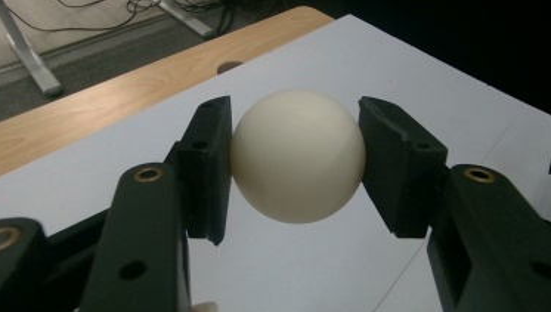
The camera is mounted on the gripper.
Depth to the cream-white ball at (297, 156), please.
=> It's 9.6 cm away.
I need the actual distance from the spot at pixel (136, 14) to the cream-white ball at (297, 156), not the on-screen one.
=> 209.0 cm
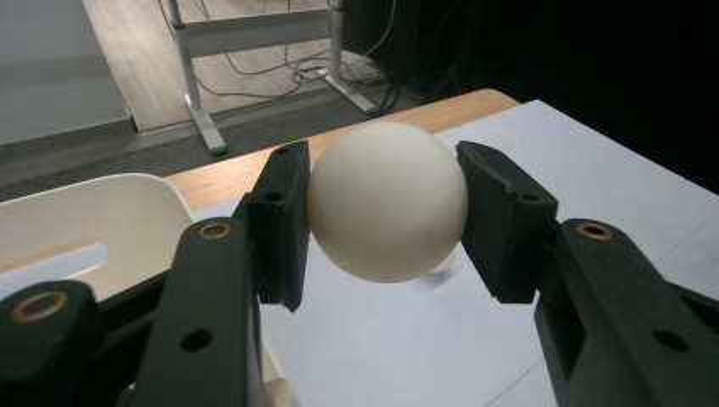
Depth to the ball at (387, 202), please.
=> It's 9.7 cm away.
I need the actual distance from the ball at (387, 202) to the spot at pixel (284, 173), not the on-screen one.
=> 2.8 cm
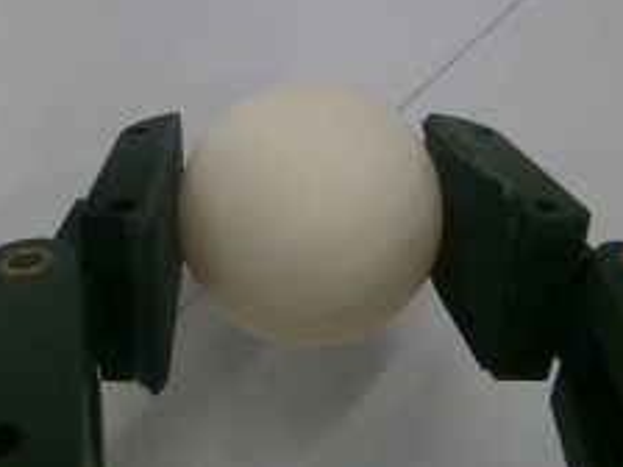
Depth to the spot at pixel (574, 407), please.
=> It's 7.5 cm away.
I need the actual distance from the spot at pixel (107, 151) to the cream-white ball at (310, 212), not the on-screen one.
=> 6.8 cm
